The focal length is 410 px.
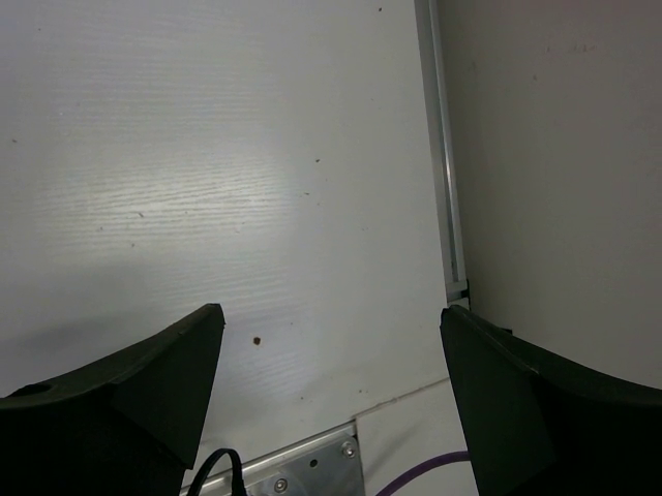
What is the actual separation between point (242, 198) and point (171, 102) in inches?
3.10

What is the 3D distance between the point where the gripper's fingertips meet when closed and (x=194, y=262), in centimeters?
16.2

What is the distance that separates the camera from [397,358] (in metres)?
0.36

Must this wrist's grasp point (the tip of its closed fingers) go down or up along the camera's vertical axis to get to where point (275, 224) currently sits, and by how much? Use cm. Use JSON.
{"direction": "up", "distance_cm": 4.3}

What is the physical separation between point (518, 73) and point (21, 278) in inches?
16.14

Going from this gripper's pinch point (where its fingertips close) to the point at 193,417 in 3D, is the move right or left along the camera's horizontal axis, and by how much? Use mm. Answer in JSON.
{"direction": "left", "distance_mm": 39}

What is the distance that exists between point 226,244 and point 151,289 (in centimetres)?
5.7

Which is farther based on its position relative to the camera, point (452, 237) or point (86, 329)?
point (452, 237)

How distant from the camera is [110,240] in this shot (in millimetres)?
254

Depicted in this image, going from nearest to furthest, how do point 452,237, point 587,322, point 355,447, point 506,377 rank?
1. point 506,377
2. point 355,447
3. point 587,322
4. point 452,237

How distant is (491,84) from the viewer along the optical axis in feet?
1.28

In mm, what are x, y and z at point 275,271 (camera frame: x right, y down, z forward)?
(-47, 14, 307)

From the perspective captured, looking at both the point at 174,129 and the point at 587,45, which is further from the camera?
the point at 587,45

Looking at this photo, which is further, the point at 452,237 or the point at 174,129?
the point at 452,237

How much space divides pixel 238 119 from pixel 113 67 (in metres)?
0.08

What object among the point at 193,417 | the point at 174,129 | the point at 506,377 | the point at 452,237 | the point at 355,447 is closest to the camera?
the point at 506,377

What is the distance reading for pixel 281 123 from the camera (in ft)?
1.01

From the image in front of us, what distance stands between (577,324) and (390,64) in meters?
0.29

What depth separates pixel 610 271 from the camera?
0.33 m

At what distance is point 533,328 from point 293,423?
0.829 feet

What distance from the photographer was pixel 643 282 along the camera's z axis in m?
0.31

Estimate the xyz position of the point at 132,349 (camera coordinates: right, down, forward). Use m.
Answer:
(-0.051, 0.024, 0.099)

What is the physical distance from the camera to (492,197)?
1.362 feet

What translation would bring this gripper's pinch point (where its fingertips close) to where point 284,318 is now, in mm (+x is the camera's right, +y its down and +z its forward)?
(-38, 29, 162)

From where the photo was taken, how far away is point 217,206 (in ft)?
0.94

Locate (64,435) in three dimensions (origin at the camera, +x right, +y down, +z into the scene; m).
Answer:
(-0.042, 0.028, 0.061)

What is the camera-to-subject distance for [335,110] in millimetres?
331
